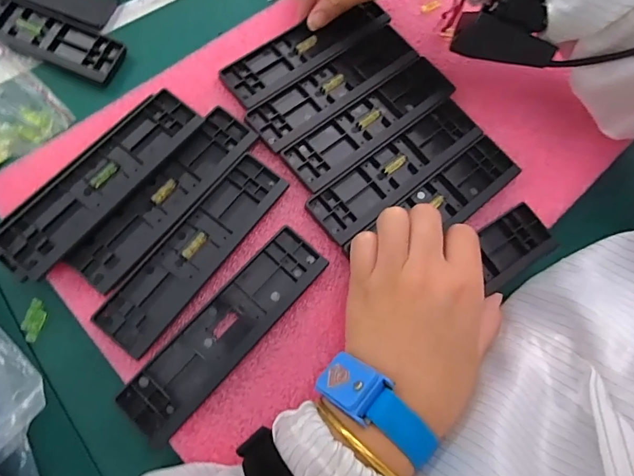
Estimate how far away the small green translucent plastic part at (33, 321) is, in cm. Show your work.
Opposite edges: (42, 301), (25, 341)
Real size ≈ 3.0 cm
Size in the image = sqrt((42 - 25)^2 + (341 - 301)^2) = 43 px
Focal length ≈ 420 px
Distance from the camera = focal length * real size / size in the image = 420 * 3.0 / 43 = 29.3 cm
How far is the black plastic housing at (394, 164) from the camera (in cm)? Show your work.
Opposite edges: (321, 227), (463, 112)
Real size ≈ 14.3 cm
Size in the image = sqrt((463 - 321)^2 + (227 - 112)^2) = 183 px
Distance from the camera = focal length * real size / size in the image = 420 * 14.3 / 183 = 32.8 cm
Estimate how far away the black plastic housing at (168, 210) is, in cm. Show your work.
Opposite edges: (84, 279), (242, 122)
Real size ≈ 15.9 cm
Size in the image = sqrt((242 - 84)^2 + (279 - 122)^2) = 223 px
Distance from the camera = focal length * real size / size in the image = 420 * 15.9 / 223 = 29.9 cm
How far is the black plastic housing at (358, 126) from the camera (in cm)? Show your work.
Opposite edges: (297, 175), (439, 71)
Real size ≈ 14.2 cm
Size in the image = sqrt((439 - 297)^2 + (175 - 71)^2) = 176 px
Distance from the camera = focal length * real size / size in the image = 420 * 14.2 / 176 = 33.9 cm
